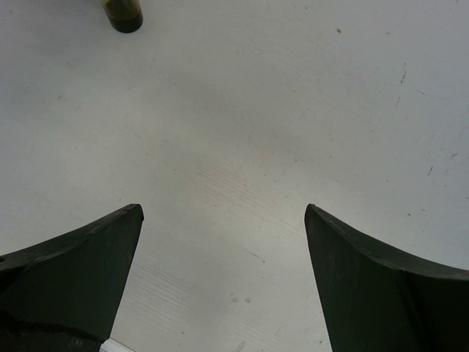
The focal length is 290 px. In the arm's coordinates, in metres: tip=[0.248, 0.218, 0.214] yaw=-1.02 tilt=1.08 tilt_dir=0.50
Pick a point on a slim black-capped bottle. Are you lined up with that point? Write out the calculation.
Slim black-capped bottle: pixel (124, 12)
Spot straight below the gripper: (213, 224)
Offset right in the picture ≈ -0.111 m
Offset up in the picture ≈ 0.243 m
Picture right, in the arm's axes = (cos(yaw), sin(yaw)) = (cos(-1.02), sin(-1.02)) = (0.523, -0.852)
Picture up, in the arm's axes = (-sin(yaw), cos(yaw)) = (0.852, 0.523)
Move = offset right × picture right + offset up × picture up = -0.111 × (0.523, -0.852) + 0.243 × (0.852, 0.523) = (0.149, 0.222) m
New position = tip + move = (0.248, 0.218) + (0.149, 0.222) = (0.397, 0.440) m
Distance to move = √(0.149² + 0.222²) = 0.267 m
Lined up (within 0.02 m)? 0.267 ≥ 0.02, so no
